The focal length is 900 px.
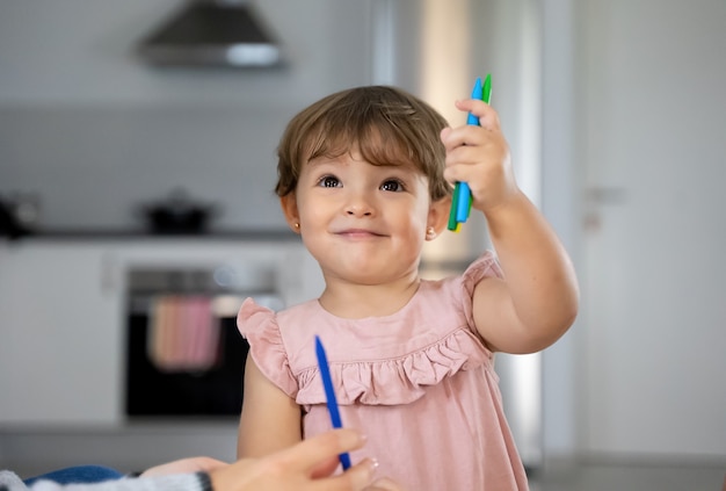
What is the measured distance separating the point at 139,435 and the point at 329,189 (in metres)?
2.88

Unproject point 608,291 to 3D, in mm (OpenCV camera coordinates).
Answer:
(1047, 198, 3824)

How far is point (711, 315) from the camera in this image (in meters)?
3.76

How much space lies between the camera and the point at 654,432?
379 cm

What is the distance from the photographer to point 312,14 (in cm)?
445

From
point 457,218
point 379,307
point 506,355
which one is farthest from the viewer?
point 506,355

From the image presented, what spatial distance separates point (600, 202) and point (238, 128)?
1.77 metres

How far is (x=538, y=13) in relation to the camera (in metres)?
3.52

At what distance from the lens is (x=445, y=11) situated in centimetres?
352

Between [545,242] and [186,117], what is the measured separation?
12.3ft

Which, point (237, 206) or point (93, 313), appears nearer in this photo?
point (93, 313)

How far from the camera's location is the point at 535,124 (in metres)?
3.47

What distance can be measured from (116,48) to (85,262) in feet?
4.45

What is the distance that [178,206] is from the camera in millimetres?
4039

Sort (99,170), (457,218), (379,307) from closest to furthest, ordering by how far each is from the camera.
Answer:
1. (457,218)
2. (379,307)
3. (99,170)

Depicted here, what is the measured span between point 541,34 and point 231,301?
5.29ft

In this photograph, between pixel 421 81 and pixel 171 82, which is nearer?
pixel 421 81

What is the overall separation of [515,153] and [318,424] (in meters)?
2.58

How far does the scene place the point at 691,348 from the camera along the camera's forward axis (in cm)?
378

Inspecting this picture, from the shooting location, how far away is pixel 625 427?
12.5ft

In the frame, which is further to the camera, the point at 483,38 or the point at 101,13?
the point at 101,13

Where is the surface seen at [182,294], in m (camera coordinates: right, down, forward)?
(-0.72, 0.19, 3.57)

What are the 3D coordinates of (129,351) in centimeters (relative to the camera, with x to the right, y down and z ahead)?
(-93, 42, 355)
